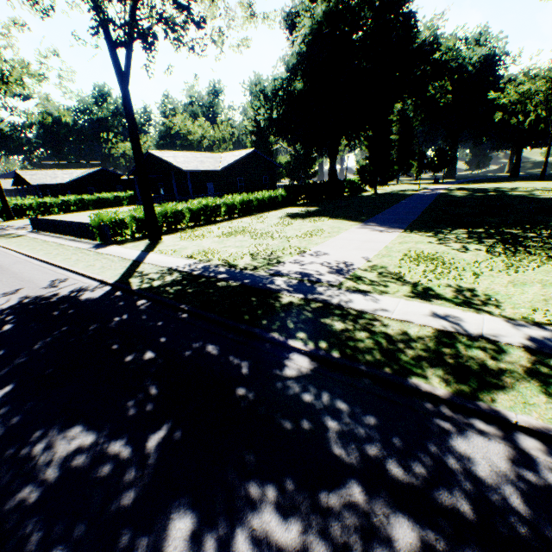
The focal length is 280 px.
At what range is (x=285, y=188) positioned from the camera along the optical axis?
33.0 m

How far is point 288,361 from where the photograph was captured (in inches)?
211

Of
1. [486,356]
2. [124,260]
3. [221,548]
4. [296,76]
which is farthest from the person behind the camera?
[296,76]

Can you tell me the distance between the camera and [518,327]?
5820 millimetres

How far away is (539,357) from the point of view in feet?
16.0

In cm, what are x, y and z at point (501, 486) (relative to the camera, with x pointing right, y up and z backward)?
(251, -235, -307)

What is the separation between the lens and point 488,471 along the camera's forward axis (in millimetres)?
3236

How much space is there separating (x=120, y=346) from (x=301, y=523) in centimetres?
515

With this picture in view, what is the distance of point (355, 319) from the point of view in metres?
6.51

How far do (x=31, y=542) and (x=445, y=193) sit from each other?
43.5 meters

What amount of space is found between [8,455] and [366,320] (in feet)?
21.4

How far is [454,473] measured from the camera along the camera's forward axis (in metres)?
3.24

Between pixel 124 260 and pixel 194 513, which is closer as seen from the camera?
pixel 194 513

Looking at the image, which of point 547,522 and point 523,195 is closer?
point 547,522

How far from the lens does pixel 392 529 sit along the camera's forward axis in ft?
9.06

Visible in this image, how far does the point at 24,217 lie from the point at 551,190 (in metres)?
68.3

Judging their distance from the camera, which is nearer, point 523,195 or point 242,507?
point 242,507

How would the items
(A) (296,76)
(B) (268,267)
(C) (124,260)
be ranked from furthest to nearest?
1. (A) (296,76)
2. (C) (124,260)
3. (B) (268,267)

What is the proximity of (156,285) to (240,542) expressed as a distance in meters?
8.05

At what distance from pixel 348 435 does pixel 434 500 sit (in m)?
1.09

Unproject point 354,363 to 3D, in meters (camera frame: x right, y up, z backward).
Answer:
(1.44, -1.59, -5.02)

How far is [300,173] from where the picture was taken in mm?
68250

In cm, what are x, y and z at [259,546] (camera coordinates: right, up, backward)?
(-16, -264, -269)
